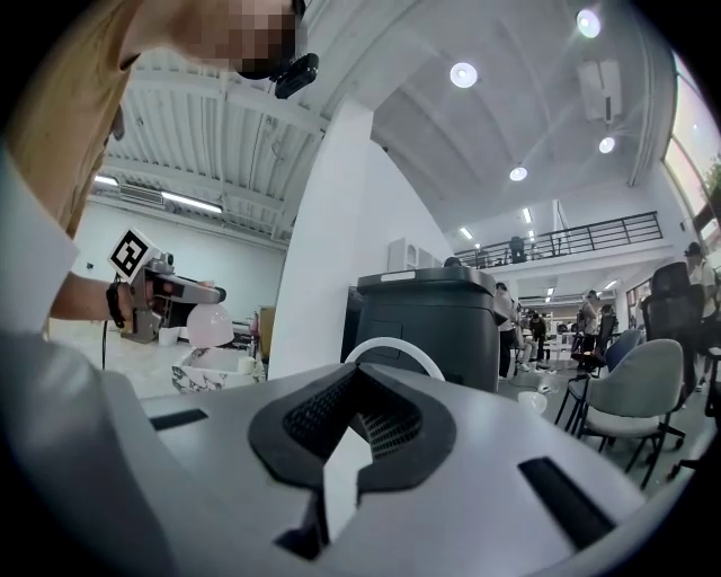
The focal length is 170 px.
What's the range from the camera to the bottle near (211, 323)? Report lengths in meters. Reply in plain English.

Around 0.22m.

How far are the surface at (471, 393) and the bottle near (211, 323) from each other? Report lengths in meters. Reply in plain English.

My estimate is 0.33m.

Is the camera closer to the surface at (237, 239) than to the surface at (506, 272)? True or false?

True

